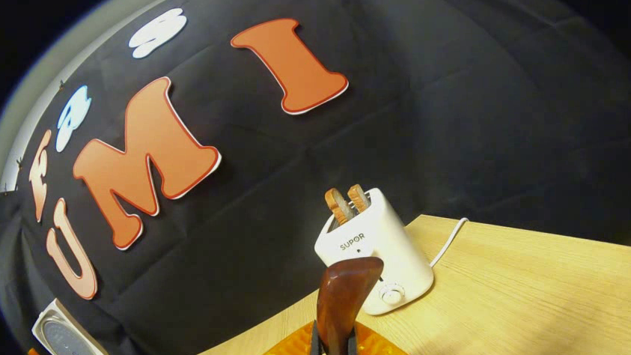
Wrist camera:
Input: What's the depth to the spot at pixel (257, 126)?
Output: Looks like 463mm.
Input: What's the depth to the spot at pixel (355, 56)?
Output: Looks like 494mm.
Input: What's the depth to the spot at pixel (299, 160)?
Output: Looks like 478mm.
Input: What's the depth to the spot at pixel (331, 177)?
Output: Looks like 489mm.
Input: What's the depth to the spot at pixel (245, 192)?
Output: Looks like 461mm.
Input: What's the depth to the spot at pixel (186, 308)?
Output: Looks like 435mm.
